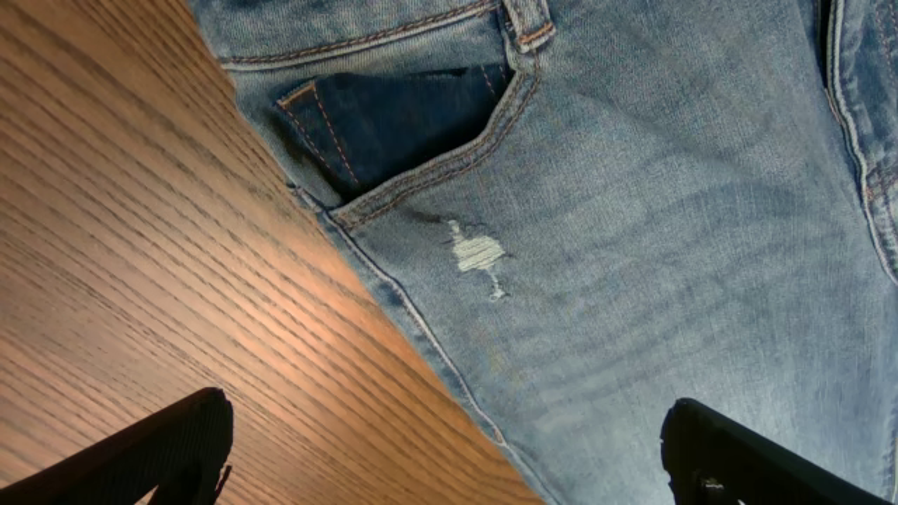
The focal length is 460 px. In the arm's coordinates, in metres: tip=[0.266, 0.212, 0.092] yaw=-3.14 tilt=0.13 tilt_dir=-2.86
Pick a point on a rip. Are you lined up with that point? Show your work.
Rip: pixel (479, 251)
Spot straight below the gripper: (416, 233)
Error right in the picture ≈ 0.026 m
Error up in the picture ≈ -0.009 m
Picture right, in the arm's axes = (cos(yaw), sin(yaw)) = (cos(-3.14), sin(-3.14)) = (-1.000, -0.002)
Picture up, in the arm's axes = (-sin(yaw), cos(yaw)) = (0.002, -1.000)
Move = error right · picture right + error up · picture up = 0.026 · (-1.000, -0.002) + (-0.009) · (0.002, -1.000) = (-0.026, 0.009) m
Target = tip + move = (0.266, 0.212) + (-0.026, 0.009) = (0.240, 0.221) m
Length of the move = √((-0.026)² + 0.009²) = 0.028 m
Lined up (within 0.02 m)? 0.028 ≥ 0.02, so no
